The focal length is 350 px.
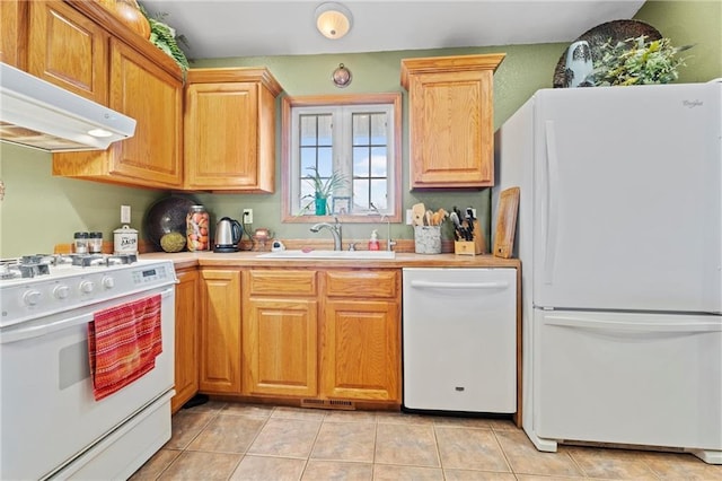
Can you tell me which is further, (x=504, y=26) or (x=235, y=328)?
(x=504, y=26)

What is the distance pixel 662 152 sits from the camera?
1587mm

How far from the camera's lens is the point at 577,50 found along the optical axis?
2.13 meters

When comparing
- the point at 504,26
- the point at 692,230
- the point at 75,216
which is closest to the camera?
the point at 692,230

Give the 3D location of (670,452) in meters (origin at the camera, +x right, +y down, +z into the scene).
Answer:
(1.49, 1.02, 1.69)

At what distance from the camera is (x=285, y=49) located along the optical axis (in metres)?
2.64

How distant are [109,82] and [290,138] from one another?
1.19 m

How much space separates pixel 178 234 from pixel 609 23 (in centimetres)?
315

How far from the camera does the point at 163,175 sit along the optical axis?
7.38ft

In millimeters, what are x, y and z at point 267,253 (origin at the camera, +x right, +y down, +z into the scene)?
(-662, 92, 2496)

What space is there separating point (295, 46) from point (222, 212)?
1.37 meters

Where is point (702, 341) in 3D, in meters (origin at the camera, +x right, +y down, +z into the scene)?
(1.55, 0.46, 1.60)

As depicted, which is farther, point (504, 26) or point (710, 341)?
point (504, 26)

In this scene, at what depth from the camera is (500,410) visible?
1.89 m

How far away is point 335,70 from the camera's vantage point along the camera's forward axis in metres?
2.65

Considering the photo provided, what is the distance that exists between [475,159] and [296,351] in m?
1.60

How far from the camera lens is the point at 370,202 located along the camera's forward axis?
8.95ft

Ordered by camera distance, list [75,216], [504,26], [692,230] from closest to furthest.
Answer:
[692,230] → [75,216] → [504,26]

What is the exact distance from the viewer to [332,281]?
200cm

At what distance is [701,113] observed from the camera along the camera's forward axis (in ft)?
5.12

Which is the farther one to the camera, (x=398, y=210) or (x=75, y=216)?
(x=398, y=210)

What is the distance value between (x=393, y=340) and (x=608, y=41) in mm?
2226

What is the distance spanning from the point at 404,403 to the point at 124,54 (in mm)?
2448
